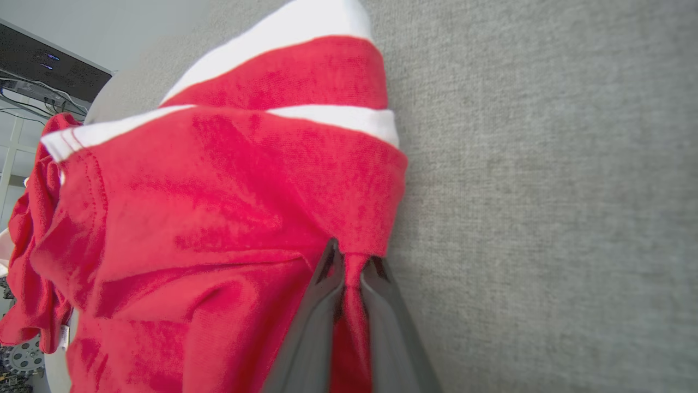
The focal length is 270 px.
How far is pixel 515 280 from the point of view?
0.072 m

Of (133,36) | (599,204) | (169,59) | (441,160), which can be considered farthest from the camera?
(133,36)

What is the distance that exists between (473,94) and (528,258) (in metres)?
0.054

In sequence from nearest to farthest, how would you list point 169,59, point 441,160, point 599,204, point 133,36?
point 599,204 → point 441,160 → point 169,59 → point 133,36

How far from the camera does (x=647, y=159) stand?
0.062 m

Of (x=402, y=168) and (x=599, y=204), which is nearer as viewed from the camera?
(x=599, y=204)

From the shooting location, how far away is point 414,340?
0.191 ft

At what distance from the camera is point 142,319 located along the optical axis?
107 mm

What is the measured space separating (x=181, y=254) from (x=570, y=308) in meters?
0.129

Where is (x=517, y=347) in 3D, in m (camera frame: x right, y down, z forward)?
(0.044, 0.035, 0.069)

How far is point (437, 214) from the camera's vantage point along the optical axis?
0.283 ft

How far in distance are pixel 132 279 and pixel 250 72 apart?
0.094m

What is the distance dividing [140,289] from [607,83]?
0.172m

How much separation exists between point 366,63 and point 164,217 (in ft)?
0.321

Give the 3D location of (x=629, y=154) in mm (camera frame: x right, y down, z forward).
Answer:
(70, -16, 64)

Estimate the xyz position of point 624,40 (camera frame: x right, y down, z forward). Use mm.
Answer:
(76, -48, 69)

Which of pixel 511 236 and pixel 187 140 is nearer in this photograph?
pixel 511 236

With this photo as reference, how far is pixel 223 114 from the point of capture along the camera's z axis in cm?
9.7

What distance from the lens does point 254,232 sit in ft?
0.336

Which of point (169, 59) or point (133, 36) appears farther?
point (133, 36)

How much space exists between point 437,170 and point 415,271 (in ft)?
0.111

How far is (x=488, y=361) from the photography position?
7.2cm

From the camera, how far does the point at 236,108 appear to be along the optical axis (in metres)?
0.102
